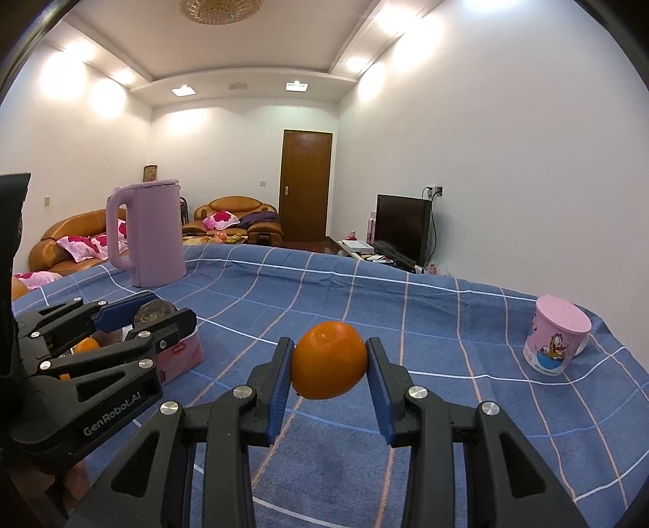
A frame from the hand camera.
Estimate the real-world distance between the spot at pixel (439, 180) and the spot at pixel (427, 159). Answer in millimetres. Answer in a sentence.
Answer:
The Euclidean distance from the spot at pixel (439, 180) to the spot at pixel (427, 159) measures 233mm.
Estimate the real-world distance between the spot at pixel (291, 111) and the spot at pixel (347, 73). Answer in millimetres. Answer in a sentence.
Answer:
The Euclidean distance from the spot at pixel (291, 111) to the spot at pixel (347, 73) measures 1360mm.
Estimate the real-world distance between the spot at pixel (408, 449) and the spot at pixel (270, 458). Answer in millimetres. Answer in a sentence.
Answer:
The Euclidean distance from the spot at pixel (408, 449) to the spot at pixel (270, 458) measures 108mm.
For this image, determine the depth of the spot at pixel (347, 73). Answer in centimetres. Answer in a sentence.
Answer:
The estimated depth of the spot at pixel (347, 73) from the camera is 267.3cm.
